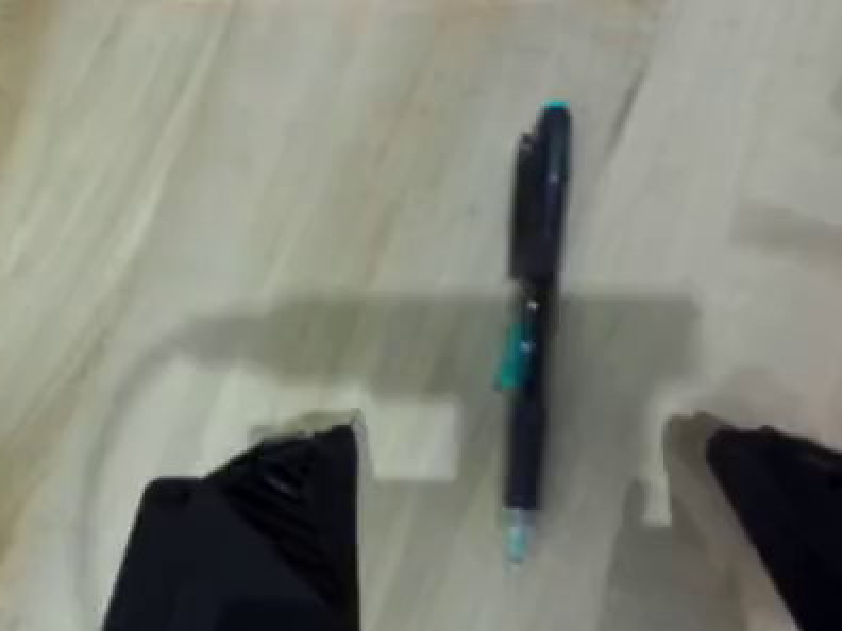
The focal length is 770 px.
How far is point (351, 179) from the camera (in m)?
0.262
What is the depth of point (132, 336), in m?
0.269
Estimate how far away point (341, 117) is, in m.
0.263
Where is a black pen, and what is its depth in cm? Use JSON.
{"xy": [543, 149], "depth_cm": 24.6}
